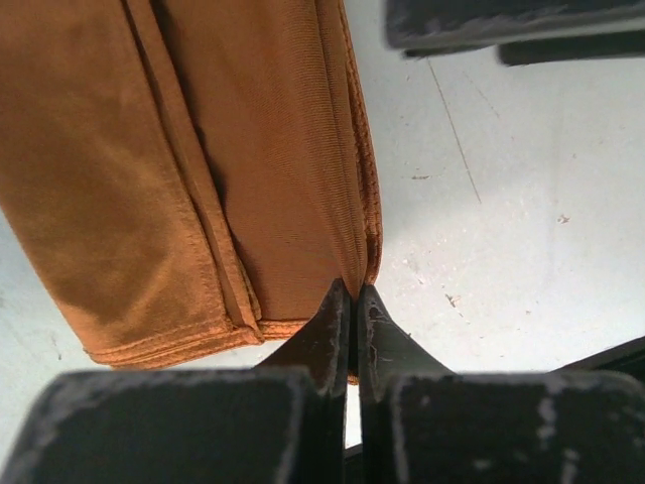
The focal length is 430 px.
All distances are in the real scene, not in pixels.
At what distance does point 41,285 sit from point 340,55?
0.556 ft

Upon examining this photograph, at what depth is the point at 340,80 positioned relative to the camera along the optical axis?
0.149 meters

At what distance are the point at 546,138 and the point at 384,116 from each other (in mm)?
64

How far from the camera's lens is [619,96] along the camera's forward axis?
0.153m

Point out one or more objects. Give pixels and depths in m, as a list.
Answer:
- black bar (578, 22): 0.063 m

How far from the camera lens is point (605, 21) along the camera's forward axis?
61 millimetres

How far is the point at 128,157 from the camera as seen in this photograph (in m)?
0.180

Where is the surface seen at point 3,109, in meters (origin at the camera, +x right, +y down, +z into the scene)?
(-0.123, -0.051, 0.179)

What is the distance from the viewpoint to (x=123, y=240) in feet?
0.630

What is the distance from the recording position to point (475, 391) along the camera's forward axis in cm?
3.3

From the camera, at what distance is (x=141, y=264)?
0.195 meters

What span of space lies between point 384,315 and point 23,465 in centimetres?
8.8

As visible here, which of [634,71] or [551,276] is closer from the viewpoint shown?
[634,71]

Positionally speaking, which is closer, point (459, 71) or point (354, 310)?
point (354, 310)

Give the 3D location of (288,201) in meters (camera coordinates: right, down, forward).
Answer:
(-0.013, -0.016, 0.174)

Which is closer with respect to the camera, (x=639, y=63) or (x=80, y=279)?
(x=639, y=63)

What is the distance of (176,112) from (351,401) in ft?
0.434

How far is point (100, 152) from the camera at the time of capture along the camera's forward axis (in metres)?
0.181
